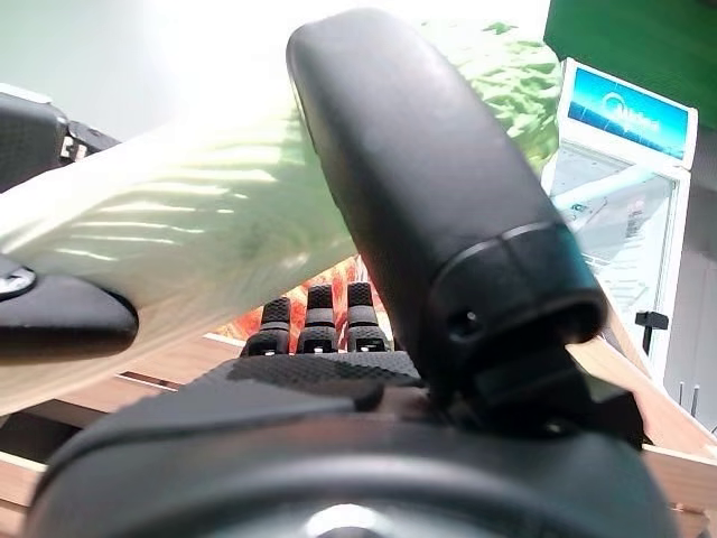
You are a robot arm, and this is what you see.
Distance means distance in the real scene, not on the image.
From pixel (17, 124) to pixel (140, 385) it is eleven inches.
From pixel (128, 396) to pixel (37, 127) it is eleven inches.
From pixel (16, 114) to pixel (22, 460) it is fifteen inches.
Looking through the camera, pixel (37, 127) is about five inches away.
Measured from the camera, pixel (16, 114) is five inches away.
